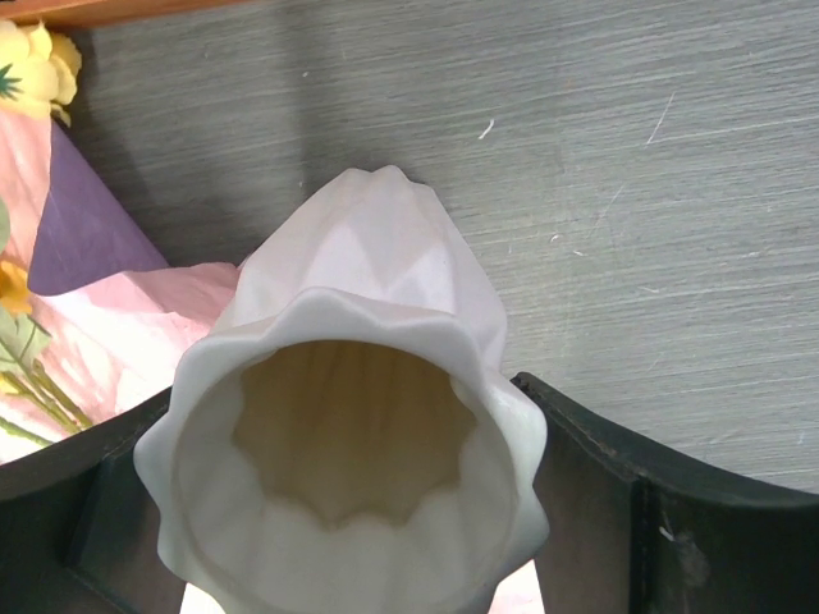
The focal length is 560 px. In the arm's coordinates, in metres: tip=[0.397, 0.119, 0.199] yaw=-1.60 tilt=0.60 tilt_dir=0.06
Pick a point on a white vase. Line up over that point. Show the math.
White vase: at (339, 453)
Where the gripper would land: (382, 259)
Gap right in the picture ~ -0.006 m
Gap up in the picture ~ -0.016 m
Picture right, in the arm's axes = (cos(yaw), sin(yaw)) = (cos(-1.60), sin(-1.60)) = (-0.029, -1.000)
Picture up, in the arm's axes = (-sin(yaw), cos(yaw)) = (1.000, -0.029)
Move = gap right * picture right + gap up * picture up = -0.006 * (-0.029, -1.000) + (-0.016) * (1.000, -0.029) = (-0.016, 0.006) m
Goal = tip + move = (0.397, 0.119) + (-0.016, 0.006) = (0.381, 0.125) m
Length of the move = sqrt((-0.016)**2 + 0.006**2) = 0.017 m
Lined up before the move (within 0.02 m)? 0.017 < 0.02, so yes
